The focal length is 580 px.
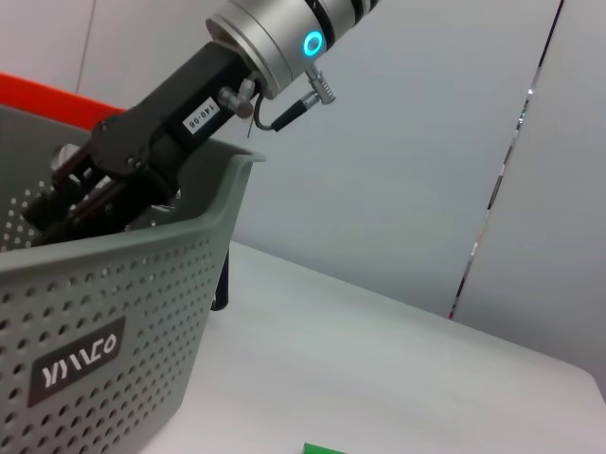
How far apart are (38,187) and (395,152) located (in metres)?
0.56

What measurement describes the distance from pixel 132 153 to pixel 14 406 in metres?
0.17

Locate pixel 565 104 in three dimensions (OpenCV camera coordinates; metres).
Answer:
(0.378, -0.178, 0.819)

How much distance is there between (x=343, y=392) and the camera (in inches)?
20.17

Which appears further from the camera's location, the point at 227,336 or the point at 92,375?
the point at 227,336

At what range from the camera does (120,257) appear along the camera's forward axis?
0.25 metres

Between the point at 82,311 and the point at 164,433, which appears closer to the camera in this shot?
the point at 82,311

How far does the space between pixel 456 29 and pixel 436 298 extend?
0.40 m

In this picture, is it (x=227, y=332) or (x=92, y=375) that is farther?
(x=227, y=332)

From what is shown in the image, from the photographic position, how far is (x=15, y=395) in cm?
21.6

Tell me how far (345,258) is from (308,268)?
65mm

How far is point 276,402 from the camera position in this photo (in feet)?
1.51

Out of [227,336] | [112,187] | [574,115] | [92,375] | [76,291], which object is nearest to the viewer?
[76,291]

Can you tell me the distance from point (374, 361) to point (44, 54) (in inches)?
25.48

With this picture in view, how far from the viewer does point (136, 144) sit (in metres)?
0.34

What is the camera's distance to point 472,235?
0.87m

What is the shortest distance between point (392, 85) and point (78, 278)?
2.399 ft

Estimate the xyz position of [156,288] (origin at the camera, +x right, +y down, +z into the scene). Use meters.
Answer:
(-0.071, 0.030, 0.293)

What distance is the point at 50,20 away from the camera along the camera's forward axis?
0.84 metres

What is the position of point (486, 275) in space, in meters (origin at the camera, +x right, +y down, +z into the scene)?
(0.286, 0.068, 0.875)

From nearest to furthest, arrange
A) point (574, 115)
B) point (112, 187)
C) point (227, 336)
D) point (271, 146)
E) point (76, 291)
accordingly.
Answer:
point (76, 291) → point (112, 187) → point (227, 336) → point (574, 115) → point (271, 146)

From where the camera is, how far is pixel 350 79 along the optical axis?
0.89 meters

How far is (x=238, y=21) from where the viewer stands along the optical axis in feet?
1.15
